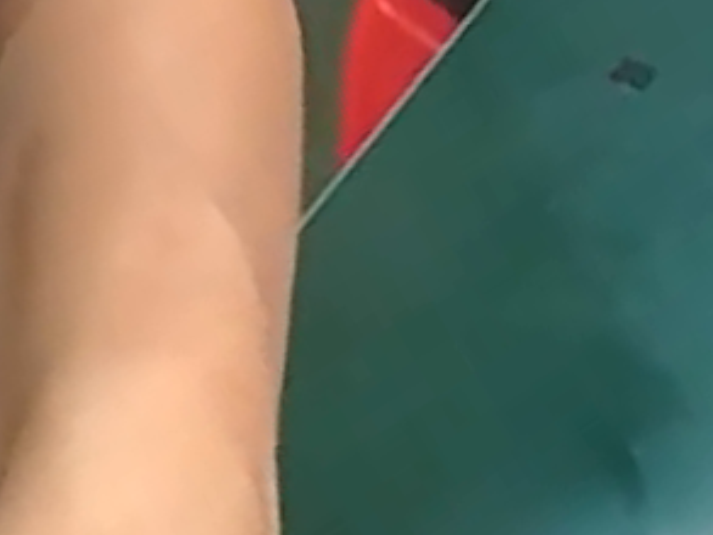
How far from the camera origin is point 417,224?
42.0 centimetres

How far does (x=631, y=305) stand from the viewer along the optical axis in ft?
1.31

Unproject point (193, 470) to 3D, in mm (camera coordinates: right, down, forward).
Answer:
(-22, 28, 232)

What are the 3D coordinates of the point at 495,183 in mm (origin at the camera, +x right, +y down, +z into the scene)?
(36, -22, 431)

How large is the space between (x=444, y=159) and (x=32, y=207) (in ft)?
0.53

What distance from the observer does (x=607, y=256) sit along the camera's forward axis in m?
0.41

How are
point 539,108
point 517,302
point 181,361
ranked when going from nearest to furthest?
point 181,361 → point 517,302 → point 539,108

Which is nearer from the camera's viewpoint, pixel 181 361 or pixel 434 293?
pixel 181 361

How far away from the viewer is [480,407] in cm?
38.9

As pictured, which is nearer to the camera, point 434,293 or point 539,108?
point 434,293

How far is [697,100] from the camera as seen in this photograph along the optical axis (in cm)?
44.8

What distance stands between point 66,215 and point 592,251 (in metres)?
0.17

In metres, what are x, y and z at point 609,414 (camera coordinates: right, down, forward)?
(0.058, 0.034, 0.381)

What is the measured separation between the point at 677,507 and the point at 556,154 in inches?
4.37

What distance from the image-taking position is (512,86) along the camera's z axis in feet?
1.50

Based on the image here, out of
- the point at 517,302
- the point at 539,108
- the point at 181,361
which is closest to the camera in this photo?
the point at 181,361

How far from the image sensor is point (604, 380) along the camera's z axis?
15.22 inches

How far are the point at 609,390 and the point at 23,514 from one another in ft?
0.65

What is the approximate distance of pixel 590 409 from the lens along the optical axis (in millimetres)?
383

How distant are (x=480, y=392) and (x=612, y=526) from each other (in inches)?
1.86

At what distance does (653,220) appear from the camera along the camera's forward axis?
41.5 centimetres

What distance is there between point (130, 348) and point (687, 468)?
0.17 m
